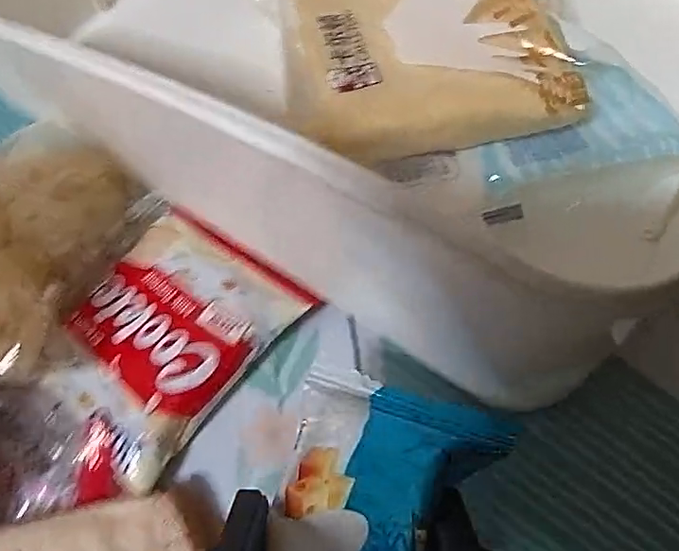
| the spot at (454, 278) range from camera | 91 millimetres. |
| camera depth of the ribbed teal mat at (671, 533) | 127 millimetres. |
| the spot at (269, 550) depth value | 104 millimetres. |
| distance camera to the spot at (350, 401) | 125 millimetres. |
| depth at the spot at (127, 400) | 157 millimetres. |
